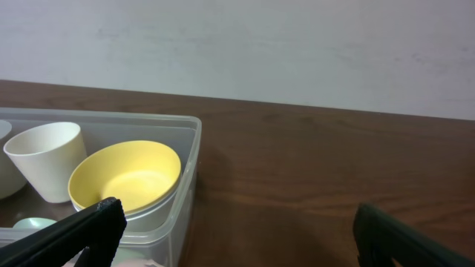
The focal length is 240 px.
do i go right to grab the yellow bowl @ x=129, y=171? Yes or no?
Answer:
no
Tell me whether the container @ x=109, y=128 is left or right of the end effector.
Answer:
left
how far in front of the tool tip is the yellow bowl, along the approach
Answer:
approximately 202mm
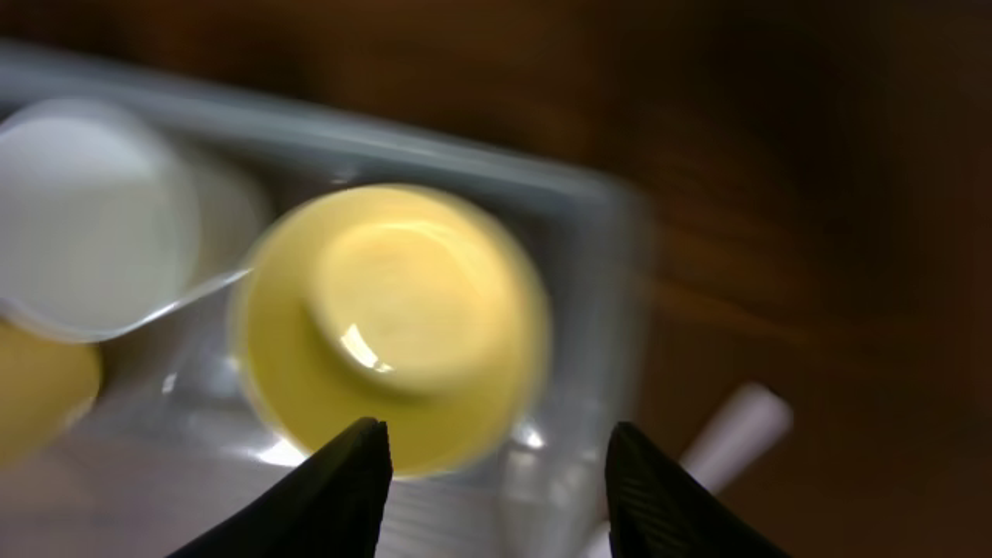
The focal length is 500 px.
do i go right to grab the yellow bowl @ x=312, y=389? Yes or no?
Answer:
no
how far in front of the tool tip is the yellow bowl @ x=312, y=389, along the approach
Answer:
approximately 121mm
